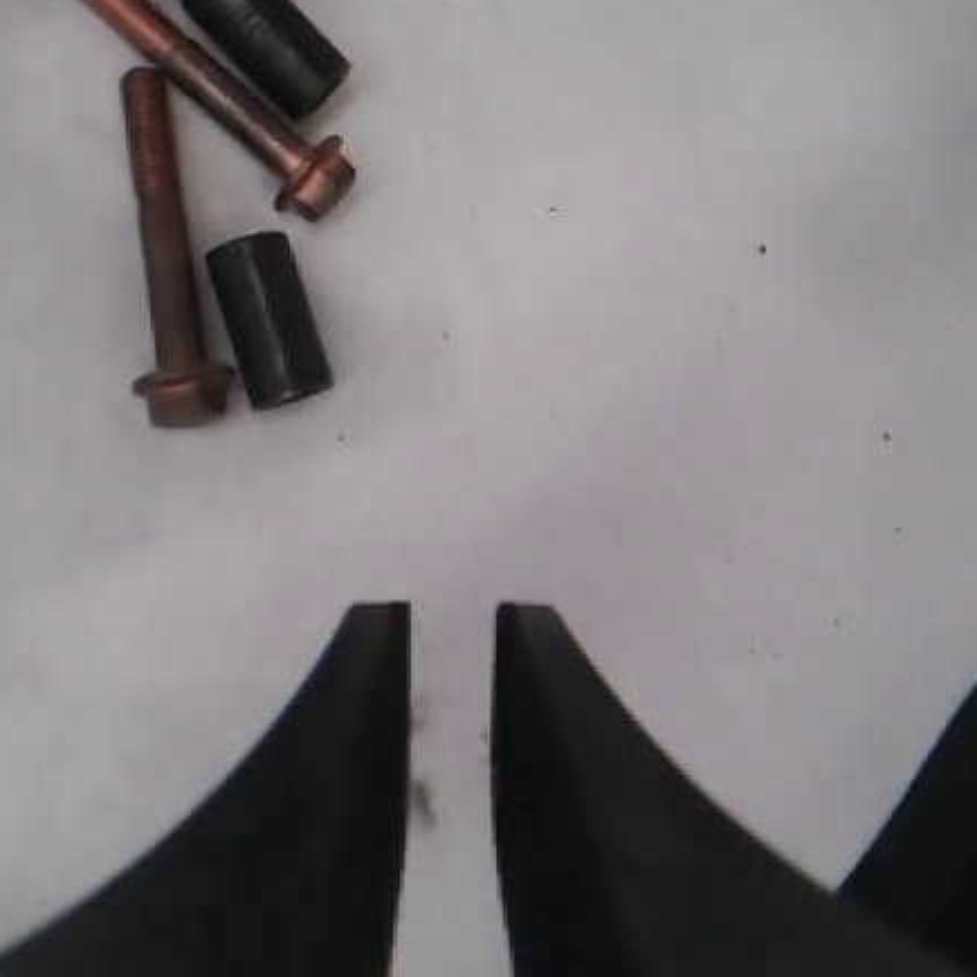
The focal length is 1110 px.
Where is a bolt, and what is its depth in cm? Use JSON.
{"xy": [185, 394], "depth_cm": 21.5}
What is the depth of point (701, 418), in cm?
26.7
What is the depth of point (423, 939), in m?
0.22
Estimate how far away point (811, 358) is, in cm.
28.2
